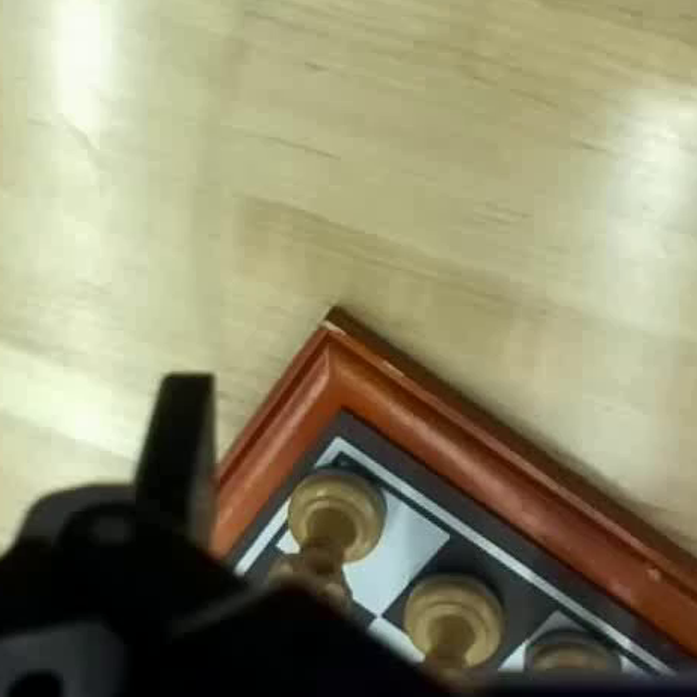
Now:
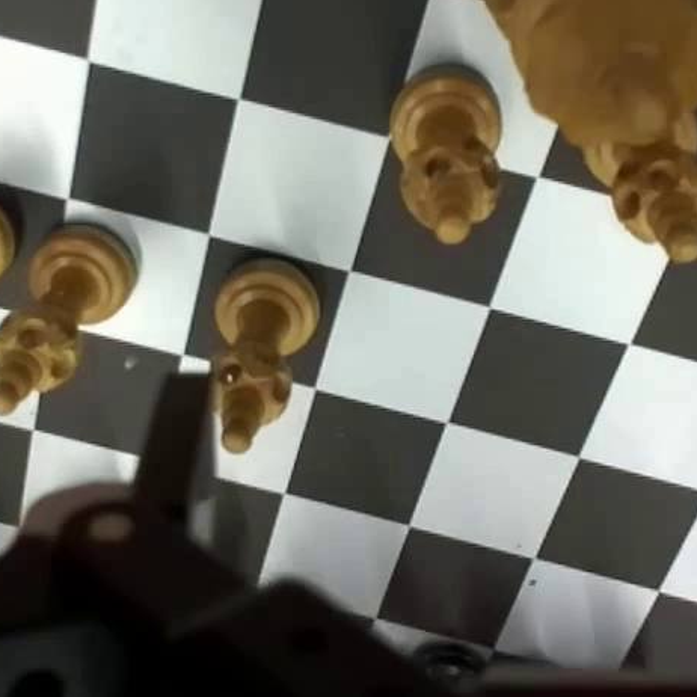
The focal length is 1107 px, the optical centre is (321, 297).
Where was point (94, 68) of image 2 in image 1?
hidden
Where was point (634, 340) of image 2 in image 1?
out of view
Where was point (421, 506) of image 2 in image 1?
out of view
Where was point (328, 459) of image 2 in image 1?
out of view
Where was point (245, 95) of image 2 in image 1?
out of view
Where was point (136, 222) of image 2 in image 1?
out of view
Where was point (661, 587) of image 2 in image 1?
out of view
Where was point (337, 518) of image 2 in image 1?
out of view
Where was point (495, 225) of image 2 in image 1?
out of view
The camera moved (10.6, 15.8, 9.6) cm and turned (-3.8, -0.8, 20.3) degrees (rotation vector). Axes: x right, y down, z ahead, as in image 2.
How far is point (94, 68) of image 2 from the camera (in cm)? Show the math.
In image 1: hidden, so can't triangulate
Depth by eye ≈ 28.4 cm
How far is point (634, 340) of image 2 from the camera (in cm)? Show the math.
In image 1: out of view, so can't triangulate
Depth by eye ≈ 30.4 cm
